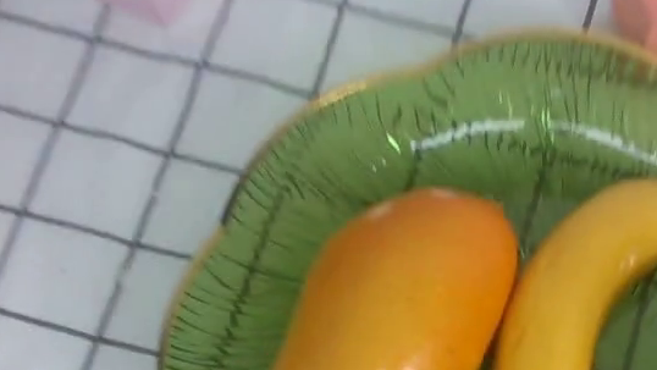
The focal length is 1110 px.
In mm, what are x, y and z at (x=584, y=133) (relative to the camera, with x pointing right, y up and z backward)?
(91, 18, -396)

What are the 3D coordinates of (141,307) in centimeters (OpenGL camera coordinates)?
(-7.0, -4.6, -41.6)

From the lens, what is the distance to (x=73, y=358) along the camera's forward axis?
0.412m

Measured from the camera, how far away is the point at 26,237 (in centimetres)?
43.2

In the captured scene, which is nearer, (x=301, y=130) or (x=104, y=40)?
(x=301, y=130)

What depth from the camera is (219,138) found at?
436mm

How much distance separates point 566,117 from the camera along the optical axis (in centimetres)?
39.5

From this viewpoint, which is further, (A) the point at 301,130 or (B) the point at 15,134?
(B) the point at 15,134

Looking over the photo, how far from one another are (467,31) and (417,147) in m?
0.062

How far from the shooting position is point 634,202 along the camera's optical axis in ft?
1.177

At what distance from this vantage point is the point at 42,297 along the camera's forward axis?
422 mm

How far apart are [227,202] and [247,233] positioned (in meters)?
0.014

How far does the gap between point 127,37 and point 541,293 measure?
0.209m

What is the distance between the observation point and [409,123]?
1.308 ft

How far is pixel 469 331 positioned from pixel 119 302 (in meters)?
0.144

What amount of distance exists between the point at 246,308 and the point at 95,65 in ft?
0.414

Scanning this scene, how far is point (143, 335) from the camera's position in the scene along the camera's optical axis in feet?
1.351

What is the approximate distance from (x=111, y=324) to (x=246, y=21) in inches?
5.22

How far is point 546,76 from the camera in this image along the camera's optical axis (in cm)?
39.2

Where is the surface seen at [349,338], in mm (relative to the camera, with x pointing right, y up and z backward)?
(6, -47, -334)
